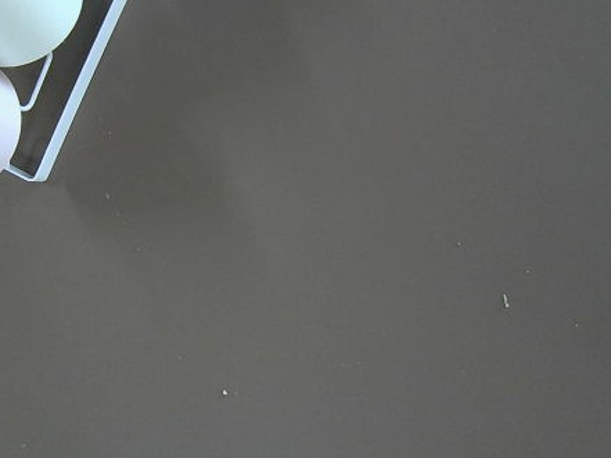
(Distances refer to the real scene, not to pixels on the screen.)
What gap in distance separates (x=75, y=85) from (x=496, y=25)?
0.274 m

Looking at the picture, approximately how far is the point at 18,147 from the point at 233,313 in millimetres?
188

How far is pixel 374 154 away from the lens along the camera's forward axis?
404 millimetres

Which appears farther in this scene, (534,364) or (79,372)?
(79,372)

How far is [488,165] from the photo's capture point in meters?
0.395

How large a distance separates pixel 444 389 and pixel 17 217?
1.006 feet

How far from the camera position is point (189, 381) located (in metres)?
0.427

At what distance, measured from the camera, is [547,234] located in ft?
1.287

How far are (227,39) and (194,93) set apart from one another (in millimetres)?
41

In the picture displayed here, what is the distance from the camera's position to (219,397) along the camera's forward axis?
0.425 m

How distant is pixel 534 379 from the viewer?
397mm

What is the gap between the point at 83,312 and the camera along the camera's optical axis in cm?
43.6

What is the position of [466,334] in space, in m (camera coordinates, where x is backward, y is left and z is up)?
(-0.401, -0.098, -0.064)

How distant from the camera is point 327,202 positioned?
41.0 centimetres

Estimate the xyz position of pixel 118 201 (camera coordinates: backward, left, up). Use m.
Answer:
(-0.429, 0.126, 0.019)

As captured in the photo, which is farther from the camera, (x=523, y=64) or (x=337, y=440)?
(x=337, y=440)

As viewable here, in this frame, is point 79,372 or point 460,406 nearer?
point 460,406

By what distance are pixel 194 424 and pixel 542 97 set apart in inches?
11.88

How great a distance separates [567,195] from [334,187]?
0.455 ft

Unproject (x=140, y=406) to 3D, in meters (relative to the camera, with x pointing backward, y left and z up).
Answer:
(-0.433, 0.111, -0.119)

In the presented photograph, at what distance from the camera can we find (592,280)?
390 mm
